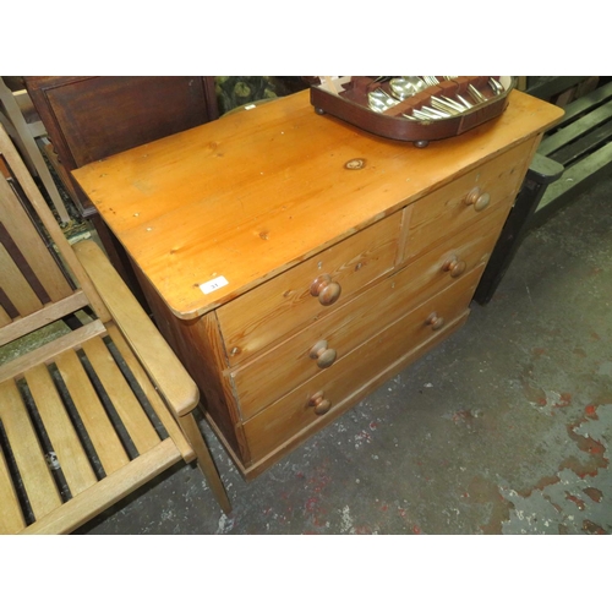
What's the range from the camera to point (12, 316)? Use cm.

About 116.1 cm from the camera.

If I'm looking through this camera, how far away is the drawer front seen at (360, 318)? Use cm.

The camera is 121.6 cm from the drawer front seen at (360, 318).

Where along the depth axis is point (321, 343), counting from the camera? Use cm.

Point (321, 343) sits about 115.7 cm away.

For point (533, 433) and point (97, 169), whose distance to the camera is larger?

The more distant is point (533, 433).

